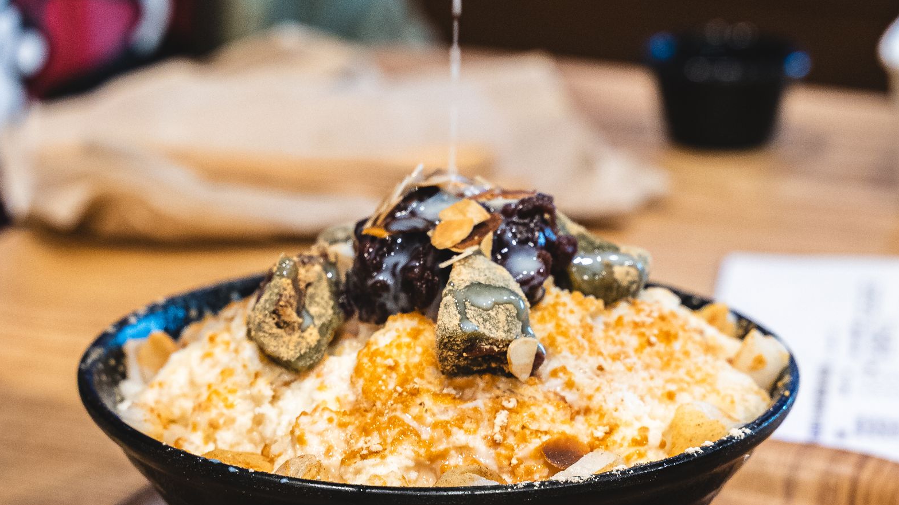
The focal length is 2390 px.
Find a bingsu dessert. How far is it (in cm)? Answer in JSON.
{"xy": [453, 353], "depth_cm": 57.1}
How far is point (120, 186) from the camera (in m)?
0.95
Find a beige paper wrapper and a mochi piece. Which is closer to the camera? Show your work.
Beige paper wrapper: at (300, 141), depth ≈ 104.9 cm
Mochi piece: at (481, 317), depth ≈ 57.0 cm
Comparison: 57.0 < 104.9
Closer to the camera: mochi piece
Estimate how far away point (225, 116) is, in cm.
107.1
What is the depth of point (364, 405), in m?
0.58
